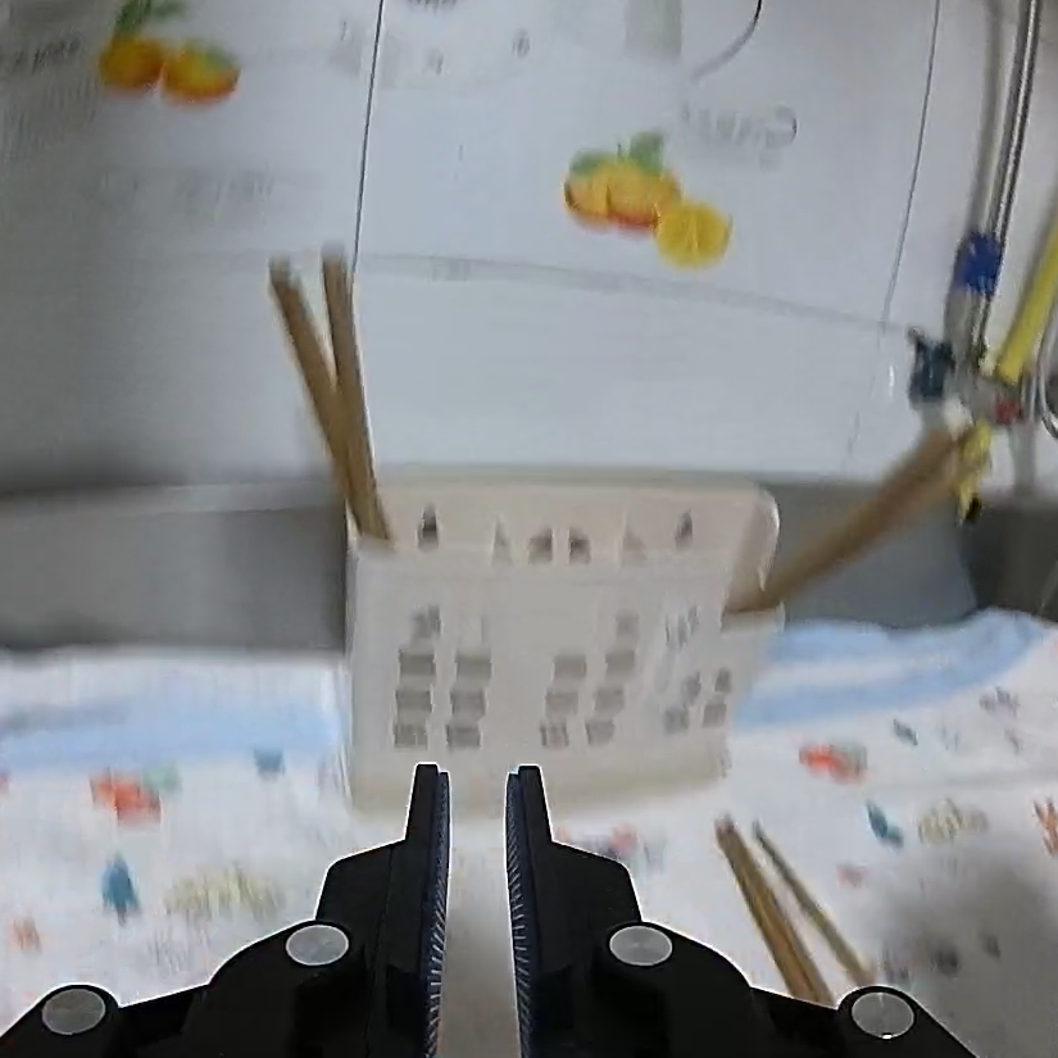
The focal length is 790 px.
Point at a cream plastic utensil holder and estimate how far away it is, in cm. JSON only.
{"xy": [548, 625], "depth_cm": 30.3}
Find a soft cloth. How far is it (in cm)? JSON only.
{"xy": [962, 788], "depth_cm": 40.1}
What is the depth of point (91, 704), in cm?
36.5
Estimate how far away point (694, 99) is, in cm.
33.9
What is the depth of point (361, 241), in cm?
34.4
